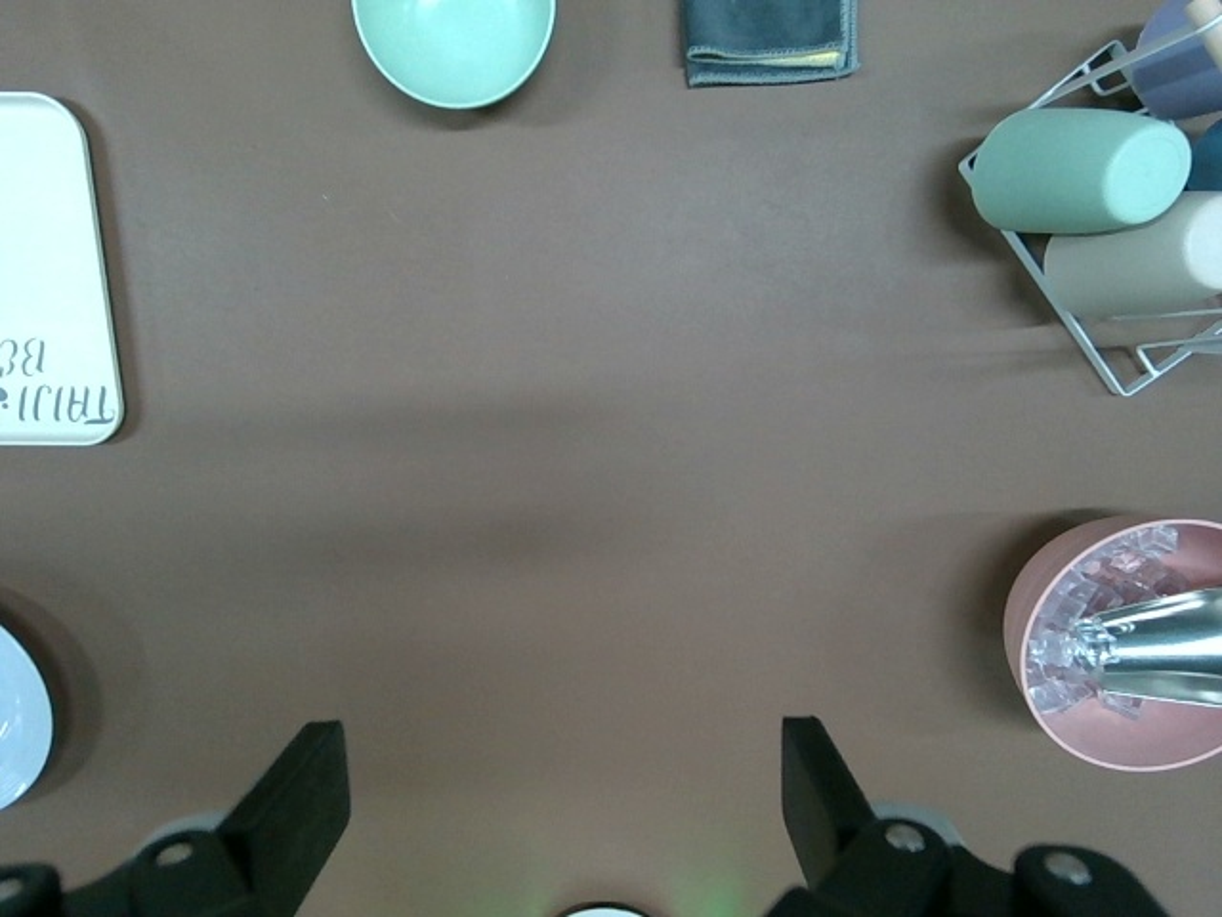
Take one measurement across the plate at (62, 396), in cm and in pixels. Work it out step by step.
Real size ≈ 26.1 cm
Edge pixels: (61, 106), (61, 444)
Size in pixels = 444 - 106 = 338 px
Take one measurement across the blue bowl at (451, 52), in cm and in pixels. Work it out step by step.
Real size ≈ 11.8 cm
Edge pixels: (369, 54), (543, 54)
Size in pixels = 543 - 369 = 174 px
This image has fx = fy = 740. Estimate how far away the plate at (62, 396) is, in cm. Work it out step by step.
Depth = focal length · real size / size in pixels = 740 · 26.1 / 338 = 57.1 cm
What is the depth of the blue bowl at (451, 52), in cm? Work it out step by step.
Depth = focal length · real size / size in pixels = 740 · 11.8 / 174 = 50.2 cm
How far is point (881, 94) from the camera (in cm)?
53.7
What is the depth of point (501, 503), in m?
0.61
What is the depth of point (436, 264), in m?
0.57
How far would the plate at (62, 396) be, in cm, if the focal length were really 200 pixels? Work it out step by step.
Depth = focal length · real size / size in pixels = 200 · 26.1 / 338 = 15.4 cm
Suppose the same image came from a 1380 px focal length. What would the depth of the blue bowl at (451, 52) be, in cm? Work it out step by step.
Depth = focal length · real size / size in pixels = 1380 · 11.8 / 174 = 93.6 cm
